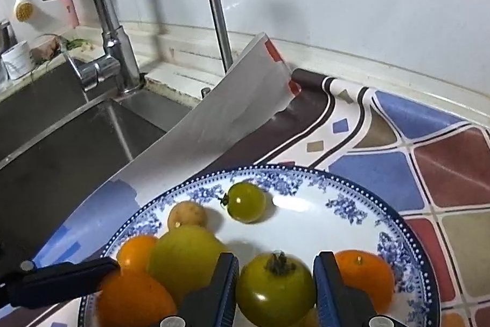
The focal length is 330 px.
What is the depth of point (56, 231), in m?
0.252
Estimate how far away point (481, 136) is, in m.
0.212
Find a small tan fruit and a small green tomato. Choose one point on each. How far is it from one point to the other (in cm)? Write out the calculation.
Small tan fruit: at (188, 216), depth ≈ 20.8 cm
Small green tomato: at (247, 201), depth ≈ 21.8 cm
Difference in the image plane ≈ 3.9 cm
Depth difference = 21.8 - 20.8 = 1.0 cm
Total distance = √(difference in the image plane² + depth difference²) = √(3.9² + 1.0²) = 4.0 cm
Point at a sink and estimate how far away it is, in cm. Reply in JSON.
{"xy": [56, 152], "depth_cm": 38.0}
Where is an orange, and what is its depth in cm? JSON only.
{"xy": [365, 279], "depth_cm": 15.0}
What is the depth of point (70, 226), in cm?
25.4
